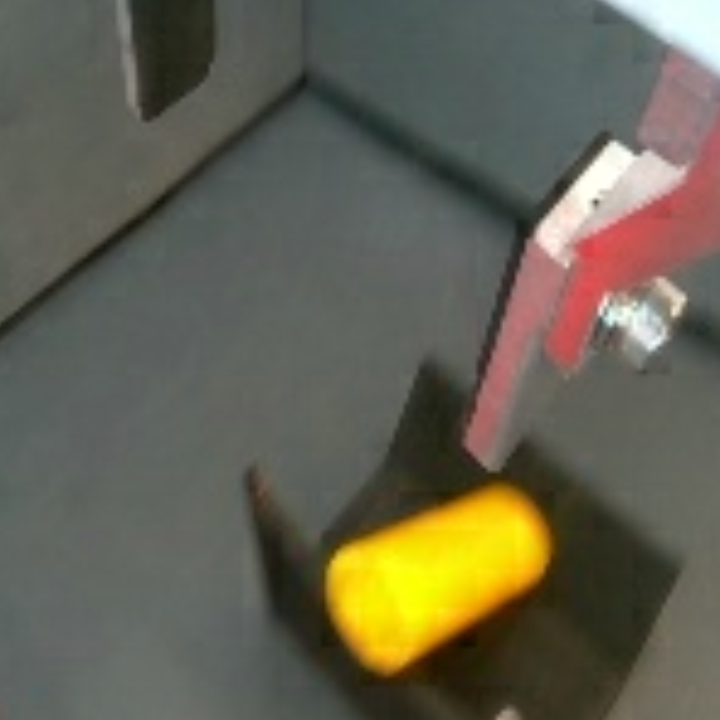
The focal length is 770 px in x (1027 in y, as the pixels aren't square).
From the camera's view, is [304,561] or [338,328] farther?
[338,328]

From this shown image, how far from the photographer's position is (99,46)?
444mm

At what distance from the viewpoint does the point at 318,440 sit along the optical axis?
370 millimetres

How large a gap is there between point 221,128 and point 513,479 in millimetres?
267

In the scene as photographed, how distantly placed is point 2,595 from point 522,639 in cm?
22.7

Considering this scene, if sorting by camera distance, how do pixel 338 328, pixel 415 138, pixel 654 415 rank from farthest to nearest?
1. pixel 415 138
2. pixel 338 328
3. pixel 654 415

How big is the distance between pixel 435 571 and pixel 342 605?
0.03 metres

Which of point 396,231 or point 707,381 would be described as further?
point 396,231

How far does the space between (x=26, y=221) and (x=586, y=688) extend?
33.8 centimetres

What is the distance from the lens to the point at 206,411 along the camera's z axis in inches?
15.02

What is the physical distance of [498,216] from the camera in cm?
44.9

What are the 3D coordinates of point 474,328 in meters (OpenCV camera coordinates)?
(0.058, -0.012, 0.404)

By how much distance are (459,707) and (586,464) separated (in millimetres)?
111

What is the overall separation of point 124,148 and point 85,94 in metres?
0.03

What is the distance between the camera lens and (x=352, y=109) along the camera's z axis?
50.8 cm

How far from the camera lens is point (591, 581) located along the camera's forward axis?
1.002 ft

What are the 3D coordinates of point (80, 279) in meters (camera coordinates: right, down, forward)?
(-0.166, -0.036, 0.436)

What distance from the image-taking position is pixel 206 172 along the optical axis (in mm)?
483

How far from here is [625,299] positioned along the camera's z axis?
111mm

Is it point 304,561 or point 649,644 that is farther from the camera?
point 649,644

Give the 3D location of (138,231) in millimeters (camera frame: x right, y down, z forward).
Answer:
(-136, -60, 457)

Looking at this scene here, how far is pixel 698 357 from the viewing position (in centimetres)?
39.0

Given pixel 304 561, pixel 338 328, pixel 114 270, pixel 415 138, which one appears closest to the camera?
pixel 304 561
